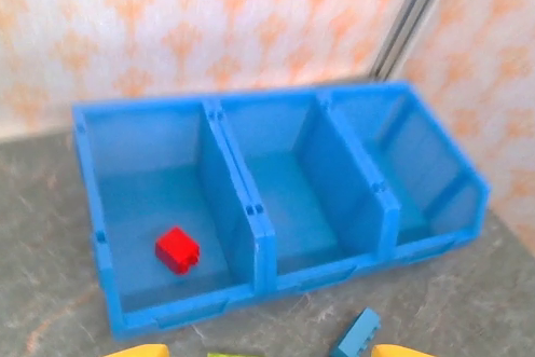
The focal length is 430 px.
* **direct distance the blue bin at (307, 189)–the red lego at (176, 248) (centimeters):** 22.0
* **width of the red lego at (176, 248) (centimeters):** 4.6
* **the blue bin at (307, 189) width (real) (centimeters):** 25.0
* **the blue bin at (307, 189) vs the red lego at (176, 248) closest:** red lego
